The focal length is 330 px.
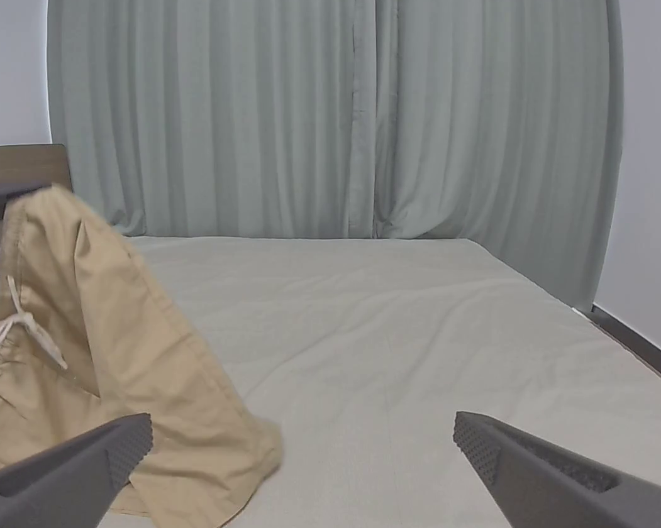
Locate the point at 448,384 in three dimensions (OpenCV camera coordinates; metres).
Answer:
(0.206, 0.208, 0.538)

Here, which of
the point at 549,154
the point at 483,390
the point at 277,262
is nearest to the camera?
the point at 483,390

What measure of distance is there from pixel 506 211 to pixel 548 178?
0.856ft

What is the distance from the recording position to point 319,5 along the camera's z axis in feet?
3.758

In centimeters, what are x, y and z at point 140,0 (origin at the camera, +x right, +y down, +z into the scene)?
(-82.6, -117.9, 105.2)

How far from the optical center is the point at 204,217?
1455 mm

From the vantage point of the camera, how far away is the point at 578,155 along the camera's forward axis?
1300mm

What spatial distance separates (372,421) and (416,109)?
4.091 ft

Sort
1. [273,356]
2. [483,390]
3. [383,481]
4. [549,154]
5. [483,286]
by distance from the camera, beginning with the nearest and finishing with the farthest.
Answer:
[383,481] < [483,390] < [273,356] < [483,286] < [549,154]

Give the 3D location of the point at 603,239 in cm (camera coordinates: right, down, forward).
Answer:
(141.1, -11.4, 141.4)

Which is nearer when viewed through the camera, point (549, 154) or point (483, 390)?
point (483, 390)

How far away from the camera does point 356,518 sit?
0.314m

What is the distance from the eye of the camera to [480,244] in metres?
1.507

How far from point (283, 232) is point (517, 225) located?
110.9cm

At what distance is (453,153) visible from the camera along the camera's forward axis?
1.339 metres

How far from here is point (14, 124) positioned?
38.29 inches

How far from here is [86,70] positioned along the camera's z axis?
1121 mm

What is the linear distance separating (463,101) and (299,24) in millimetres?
768

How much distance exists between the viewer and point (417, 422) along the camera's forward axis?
455 mm

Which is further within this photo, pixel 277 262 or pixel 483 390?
pixel 277 262

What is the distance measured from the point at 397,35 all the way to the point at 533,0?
2.260 ft

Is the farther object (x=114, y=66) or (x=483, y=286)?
(x=114, y=66)

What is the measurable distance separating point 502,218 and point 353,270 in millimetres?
862
